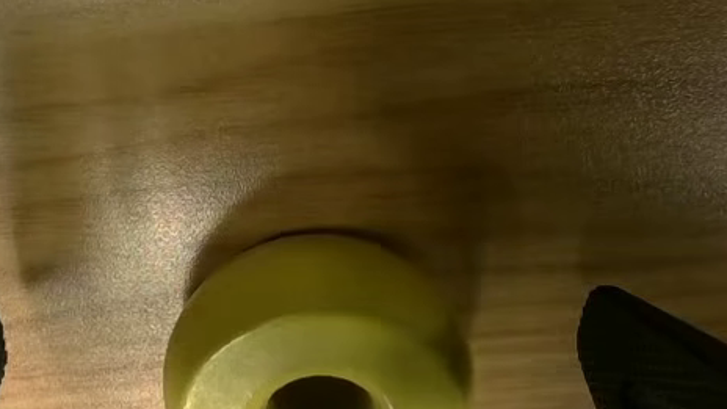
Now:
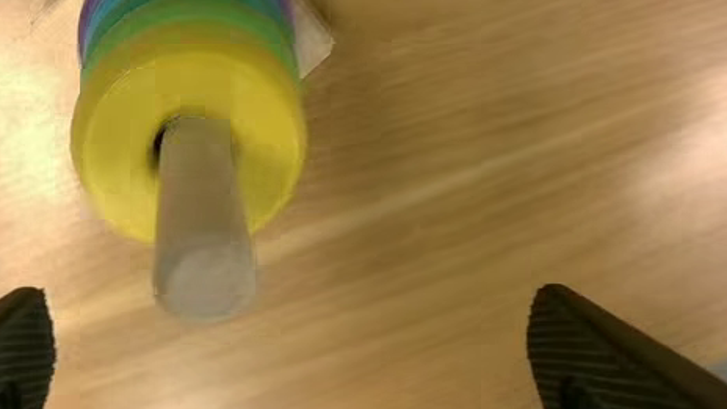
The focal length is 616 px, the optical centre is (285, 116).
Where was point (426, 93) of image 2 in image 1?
out of view
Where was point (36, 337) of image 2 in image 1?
on the gripper
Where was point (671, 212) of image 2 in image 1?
out of view
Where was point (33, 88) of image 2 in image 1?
out of view
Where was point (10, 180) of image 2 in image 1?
out of view
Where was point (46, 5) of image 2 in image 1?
out of view
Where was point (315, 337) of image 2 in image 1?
out of view
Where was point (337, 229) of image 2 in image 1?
out of view
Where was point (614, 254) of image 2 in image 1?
out of view
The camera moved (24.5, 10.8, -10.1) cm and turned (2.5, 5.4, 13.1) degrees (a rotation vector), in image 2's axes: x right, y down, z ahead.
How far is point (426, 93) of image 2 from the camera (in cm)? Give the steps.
In image 1: out of view, so can't triangulate
Depth: about 28.2 cm
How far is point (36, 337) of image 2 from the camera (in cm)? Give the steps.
In image 1: it moves with the camera, so can't triangulate
Depth: about 8.2 cm
